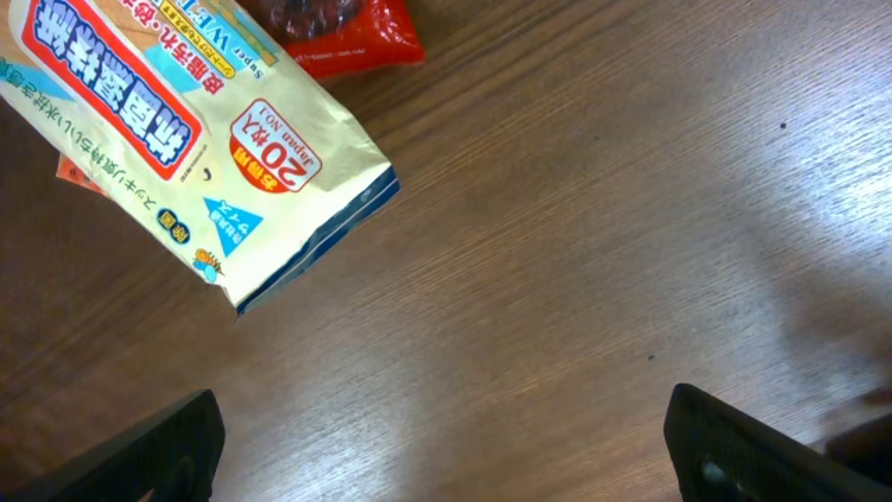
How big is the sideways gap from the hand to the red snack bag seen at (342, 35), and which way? 0.048 meters to the left
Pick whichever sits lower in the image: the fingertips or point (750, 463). point (750, 463)
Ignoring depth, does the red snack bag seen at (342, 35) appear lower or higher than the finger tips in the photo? higher
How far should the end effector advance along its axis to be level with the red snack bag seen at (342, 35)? 0.160 meters
